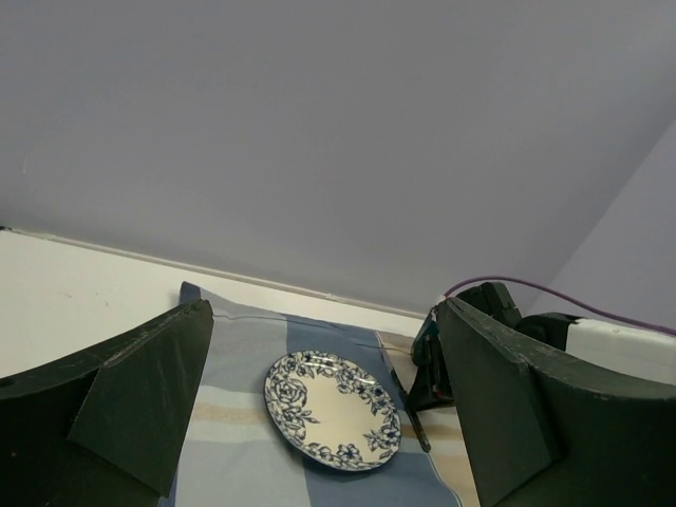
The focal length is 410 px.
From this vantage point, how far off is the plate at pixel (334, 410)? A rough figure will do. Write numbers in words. Sixty-one centimetres.
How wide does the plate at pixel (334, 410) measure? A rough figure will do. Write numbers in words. Twenty-two centimetres.
